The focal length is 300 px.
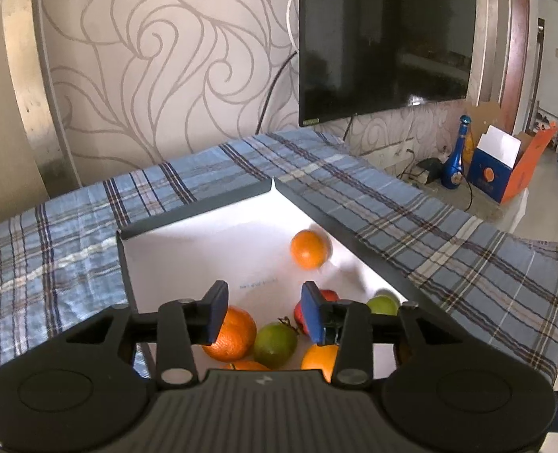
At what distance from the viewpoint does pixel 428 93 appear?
2.695 ft

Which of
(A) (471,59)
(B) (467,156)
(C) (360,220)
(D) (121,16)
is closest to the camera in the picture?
(C) (360,220)

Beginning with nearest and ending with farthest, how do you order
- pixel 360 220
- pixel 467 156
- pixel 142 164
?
pixel 360 220 < pixel 142 164 < pixel 467 156

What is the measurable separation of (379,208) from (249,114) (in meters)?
0.385

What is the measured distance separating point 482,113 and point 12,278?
5.323 feet

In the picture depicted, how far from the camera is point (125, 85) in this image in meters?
0.421

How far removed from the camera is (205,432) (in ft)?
0.145

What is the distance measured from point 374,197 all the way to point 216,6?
44.2 centimetres

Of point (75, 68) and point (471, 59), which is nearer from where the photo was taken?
point (75, 68)

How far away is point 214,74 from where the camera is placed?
50.8 centimetres

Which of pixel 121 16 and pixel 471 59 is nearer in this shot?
pixel 121 16

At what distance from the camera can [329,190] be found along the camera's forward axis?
369mm

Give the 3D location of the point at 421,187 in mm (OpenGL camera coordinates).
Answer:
(565, 149, -1074)

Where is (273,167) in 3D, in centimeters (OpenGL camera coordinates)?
(-0.8, 8.3, -41.4)

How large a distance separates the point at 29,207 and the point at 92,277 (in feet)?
0.895

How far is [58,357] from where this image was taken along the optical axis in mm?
55

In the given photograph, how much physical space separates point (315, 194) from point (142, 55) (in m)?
0.379

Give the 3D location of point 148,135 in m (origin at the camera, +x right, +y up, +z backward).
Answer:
(-0.241, 0.169, -0.498)

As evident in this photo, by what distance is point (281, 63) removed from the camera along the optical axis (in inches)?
22.65

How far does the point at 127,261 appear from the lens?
0.805 feet

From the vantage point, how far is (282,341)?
6.99 inches

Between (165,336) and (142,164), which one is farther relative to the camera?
(142,164)

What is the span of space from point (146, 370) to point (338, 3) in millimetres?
660
